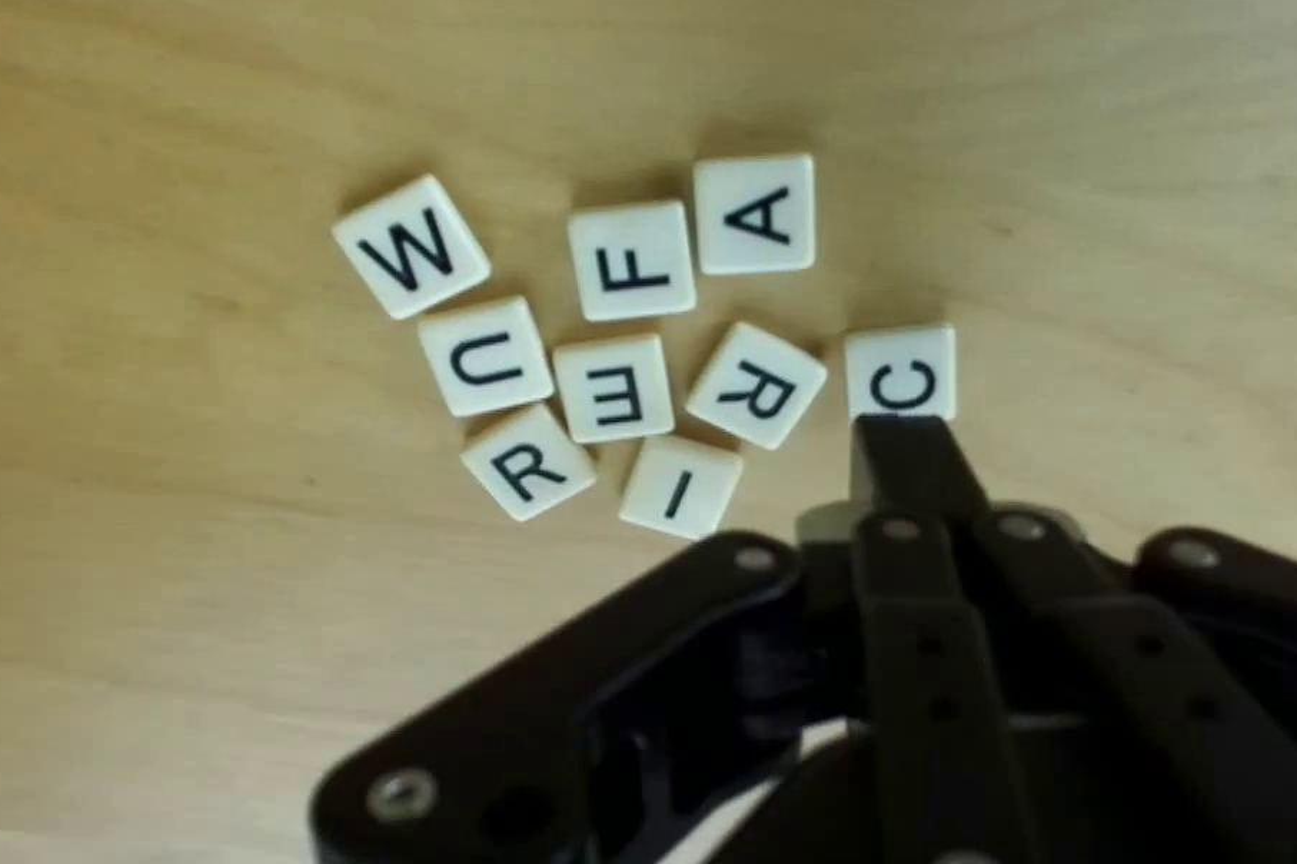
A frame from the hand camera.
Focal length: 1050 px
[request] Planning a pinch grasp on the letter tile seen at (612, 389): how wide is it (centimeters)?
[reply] ~1.9 cm.
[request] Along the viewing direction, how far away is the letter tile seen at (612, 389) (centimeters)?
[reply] ~17.9 cm.
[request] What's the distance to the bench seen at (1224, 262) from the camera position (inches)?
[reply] ~7.0 in.
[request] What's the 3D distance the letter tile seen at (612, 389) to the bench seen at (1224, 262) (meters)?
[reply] ~0.106 m.
